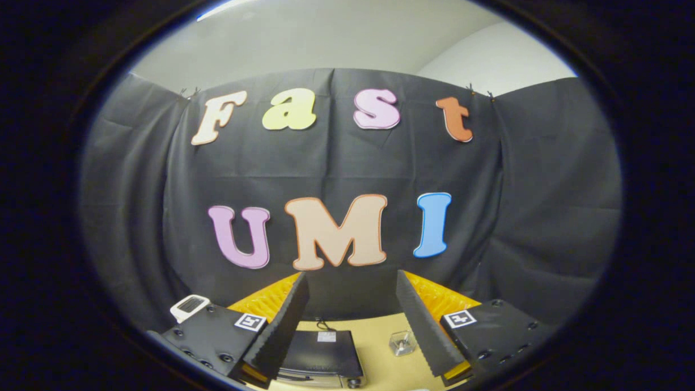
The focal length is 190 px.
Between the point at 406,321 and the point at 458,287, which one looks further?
the point at 458,287

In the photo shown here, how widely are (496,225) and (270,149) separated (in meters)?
1.096

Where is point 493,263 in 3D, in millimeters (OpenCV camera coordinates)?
(727, 382, 655)

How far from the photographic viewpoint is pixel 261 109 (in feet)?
2.085

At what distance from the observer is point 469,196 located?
0.705 metres

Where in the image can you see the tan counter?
[380, 345]

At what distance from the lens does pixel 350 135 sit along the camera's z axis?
26.02 inches

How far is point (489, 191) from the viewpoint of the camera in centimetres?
70.5

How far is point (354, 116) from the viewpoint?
2.209 ft

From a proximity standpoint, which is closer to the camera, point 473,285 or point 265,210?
point 265,210

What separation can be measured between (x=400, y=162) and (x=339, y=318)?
0.779 meters

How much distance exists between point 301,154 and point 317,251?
1.303 feet

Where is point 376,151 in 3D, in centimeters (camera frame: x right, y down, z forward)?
(10.5, -18.8, 66.8)

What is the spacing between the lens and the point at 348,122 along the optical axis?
664 millimetres

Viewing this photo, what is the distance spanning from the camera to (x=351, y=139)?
0.660 metres

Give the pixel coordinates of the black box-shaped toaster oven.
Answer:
(322, 356)

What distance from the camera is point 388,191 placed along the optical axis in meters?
0.660

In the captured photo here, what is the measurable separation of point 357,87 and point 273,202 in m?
0.646
